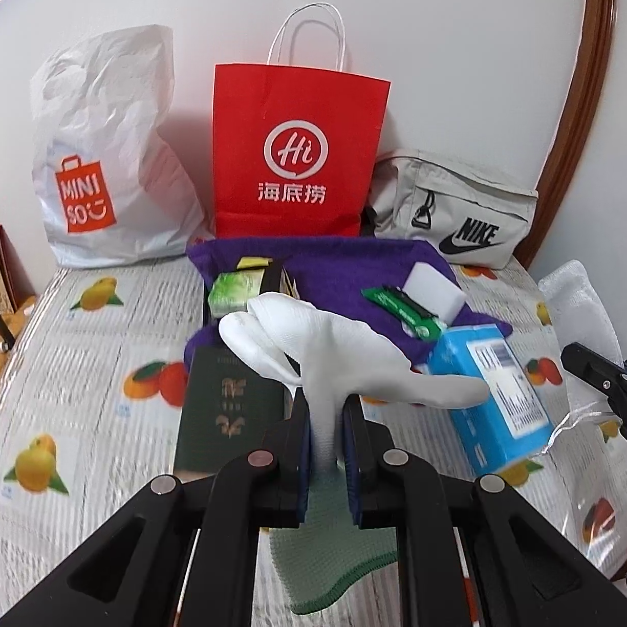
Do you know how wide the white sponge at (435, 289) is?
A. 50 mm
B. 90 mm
A
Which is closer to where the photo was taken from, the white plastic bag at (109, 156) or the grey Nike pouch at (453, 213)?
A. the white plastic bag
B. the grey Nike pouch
A
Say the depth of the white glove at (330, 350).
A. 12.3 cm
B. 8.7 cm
A
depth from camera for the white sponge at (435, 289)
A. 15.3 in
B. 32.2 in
A
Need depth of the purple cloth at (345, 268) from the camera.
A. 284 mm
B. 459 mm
B
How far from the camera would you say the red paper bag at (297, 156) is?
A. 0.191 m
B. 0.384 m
B
